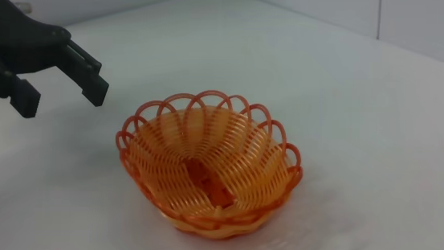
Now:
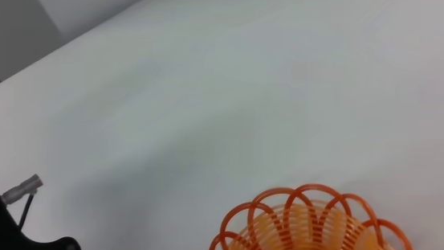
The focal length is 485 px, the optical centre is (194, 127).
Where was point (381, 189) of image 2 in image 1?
[256, 120]
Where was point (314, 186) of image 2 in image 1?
[209, 92]
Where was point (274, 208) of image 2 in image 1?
[177, 111]
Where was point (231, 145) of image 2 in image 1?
[148, 98]
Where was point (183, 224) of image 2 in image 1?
[100, 138]
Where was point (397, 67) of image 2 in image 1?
[277, 65]
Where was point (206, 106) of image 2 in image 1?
[130, 79]
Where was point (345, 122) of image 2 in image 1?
[236, 89]
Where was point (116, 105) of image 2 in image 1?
[50, 76]
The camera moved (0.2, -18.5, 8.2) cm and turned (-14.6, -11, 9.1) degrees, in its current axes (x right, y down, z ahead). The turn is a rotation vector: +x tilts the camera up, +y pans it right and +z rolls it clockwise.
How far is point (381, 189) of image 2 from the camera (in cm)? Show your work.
Match in image 1: (256, 120)
Lens distortion: small
With the camera's turn undone = (256, 120) rotated by (14.6, 11, -9.1) degrees = (347, -29)
Parallax in y = -29 - 189 = -218 px
Pixels from centre = -29 - 127 = -156 px
Depth = (focal length × move down - pixels from centre × move ahead) / parallax = (485 × (-18.5) - (-156) × 8.2) / (-218) = (-8972.5 - (-1279.2)) / (-218) = -7693.3 / (-218) = 35.3 cm
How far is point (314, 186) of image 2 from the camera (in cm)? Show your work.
Match in image 1: (209, 92)
Lens distortion: small
With the camera's turn undone = (209, 92) rotated by (14.6, 11, -9.1) degrees = (291, -50)
Parallax in y = -50 - 186 = -236 px
Pixels from centre = -50 - 127 = -177 px
Depth = (focal length × move down - pixels from centre × move ahead) / parallax = (485 × (-18.5) - (-177) × 8.2) / (-236) = (-8972.5 - (-1451.4)) / (-236) = -7521.1 / (-236) = 31.9 cm
